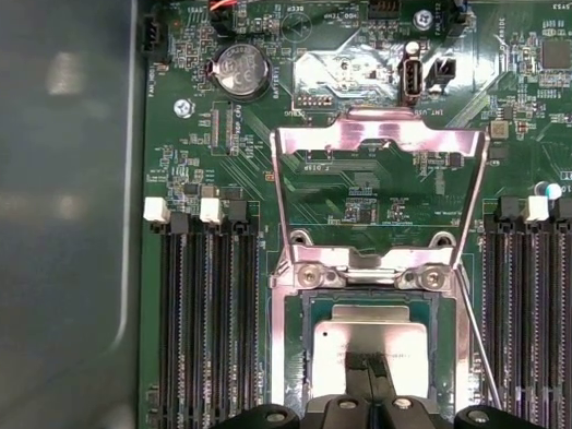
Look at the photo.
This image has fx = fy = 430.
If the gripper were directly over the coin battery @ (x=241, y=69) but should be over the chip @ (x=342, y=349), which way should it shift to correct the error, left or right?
right

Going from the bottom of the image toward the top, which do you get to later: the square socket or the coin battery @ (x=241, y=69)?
the coin battery

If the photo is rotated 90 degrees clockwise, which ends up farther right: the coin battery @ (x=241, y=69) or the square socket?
the coin battery

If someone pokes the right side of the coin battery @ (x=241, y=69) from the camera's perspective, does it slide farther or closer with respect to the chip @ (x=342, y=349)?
farther

